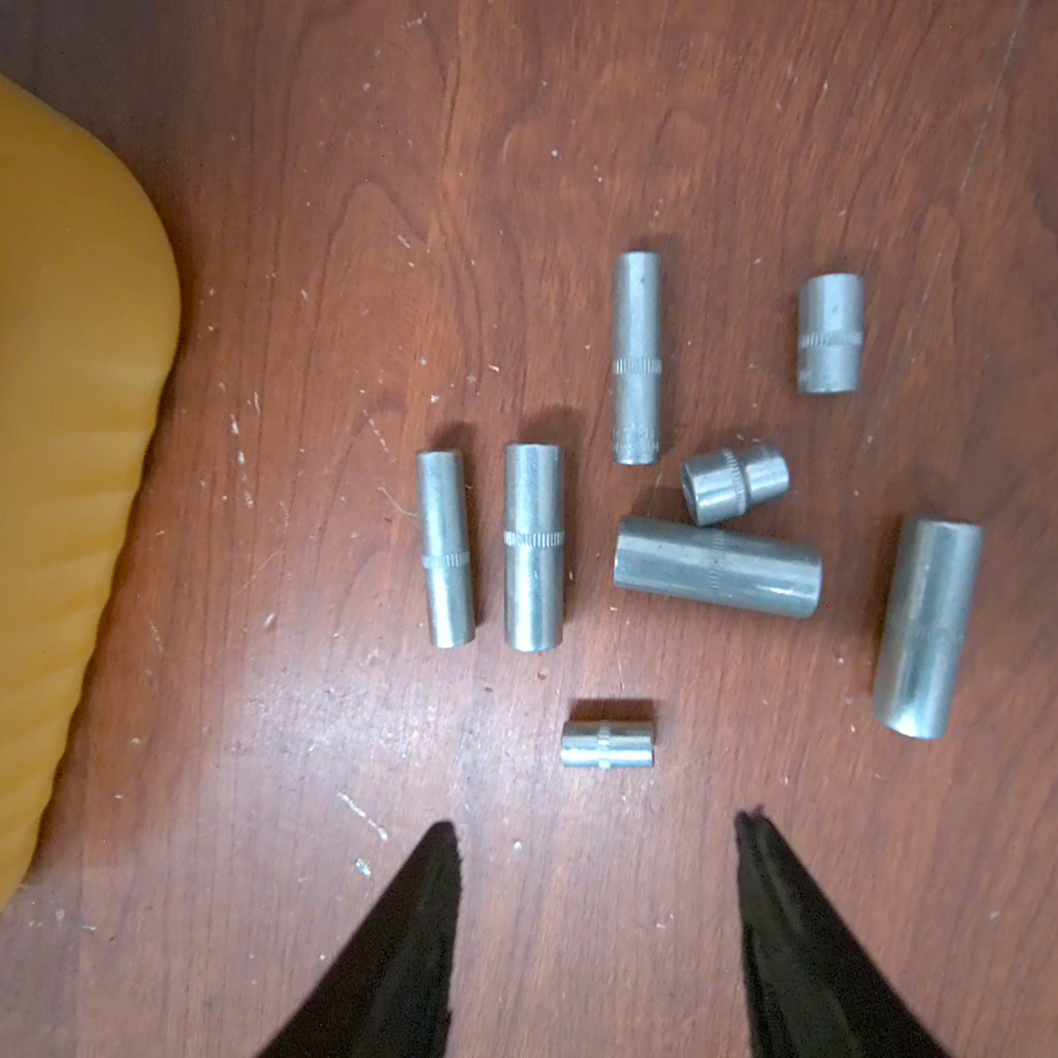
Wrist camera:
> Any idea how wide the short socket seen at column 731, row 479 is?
14 mm
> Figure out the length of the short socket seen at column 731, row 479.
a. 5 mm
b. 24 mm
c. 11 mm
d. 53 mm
b
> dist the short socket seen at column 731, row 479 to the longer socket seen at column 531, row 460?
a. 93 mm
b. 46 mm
b
